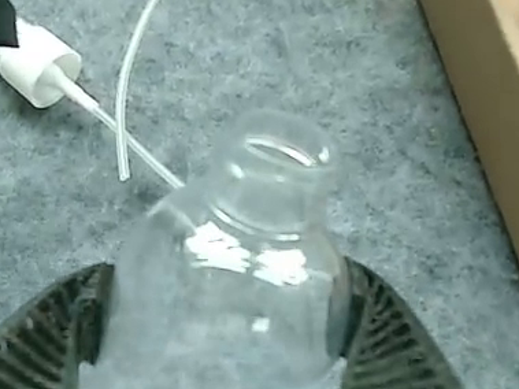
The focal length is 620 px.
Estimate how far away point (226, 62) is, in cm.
22.2
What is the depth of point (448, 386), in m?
0.09
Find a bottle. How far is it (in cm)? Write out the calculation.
Position in the image: (225, 334)
Edge pixels: (116, 282), (340, 350)
Size in the image = √((340 − 116)² + (350 − 282)²) = 234 px
Physical size ≈ 4.6 cm
Depth = focal length × physical size ÷ size in the image = 620 × 4.6 ÷ 234 = 12.2 cm
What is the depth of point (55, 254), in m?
0.20
